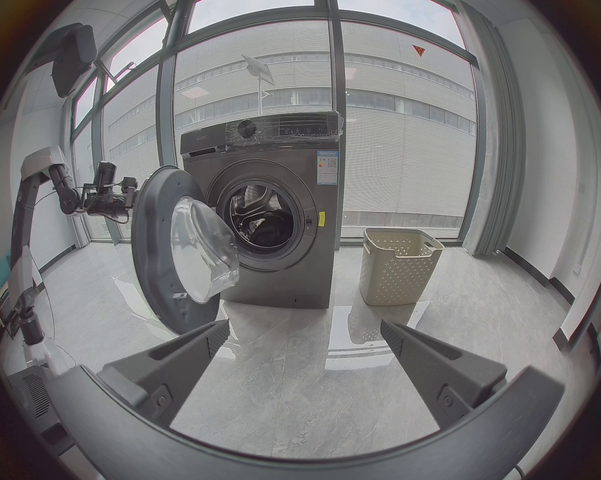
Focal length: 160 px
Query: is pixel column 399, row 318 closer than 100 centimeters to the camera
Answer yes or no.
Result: yes
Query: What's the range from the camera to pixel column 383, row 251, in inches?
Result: About 24.8 inches.
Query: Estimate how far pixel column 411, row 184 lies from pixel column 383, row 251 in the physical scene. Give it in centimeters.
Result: About 95.9 centimeters apart.
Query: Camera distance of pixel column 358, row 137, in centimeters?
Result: Around 103.5 centimeters.
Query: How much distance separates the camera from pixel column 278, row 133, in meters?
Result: Looks like 0.447 meters.
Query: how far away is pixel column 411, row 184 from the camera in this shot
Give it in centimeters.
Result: That's 117.3 centimeters.
